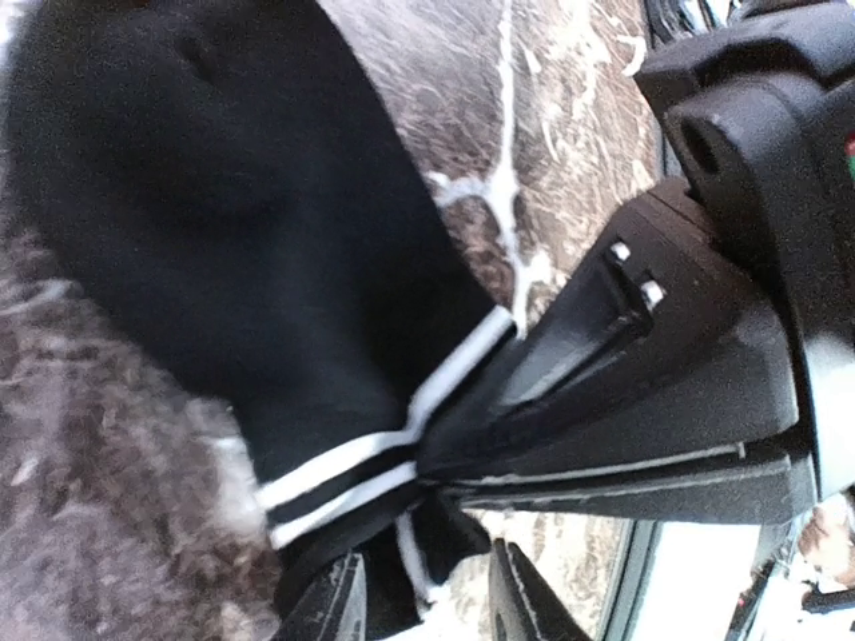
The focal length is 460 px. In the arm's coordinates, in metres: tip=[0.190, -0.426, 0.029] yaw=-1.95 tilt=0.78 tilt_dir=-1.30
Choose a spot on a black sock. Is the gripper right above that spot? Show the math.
Black sock: pixel (227, 227)
Spot straight below the gripper: (391, 541)
Gap right in the picture: about -0.036 m
Gap up in the picture: about 0.069 m
Picture right, in the arm's axes = (cos(yaw), sin(yaw)) = (cos(-1.95), sin(-1.95)) = (-0.370, -0.929)
Picture up, in the arm's axes = (-sin(yaw), cos(yaw)) = (0.929, -0.370)
Move = gap right * picture right + gap up * picture up = -0.036 * (-0.370, -0.929) + 0.069 * (0.929, -0.370) = (0.077, 0.008) m
Goal = tip + move = (0.190, -0.426) + (0.077, 0.008) = (0.267, -0.418) m
Length of the move = sqrt(0.077^2 + 0.008^2) = 0.077 m
Lined up (within 0.02 m)? 0.077 >= 0.02, so no
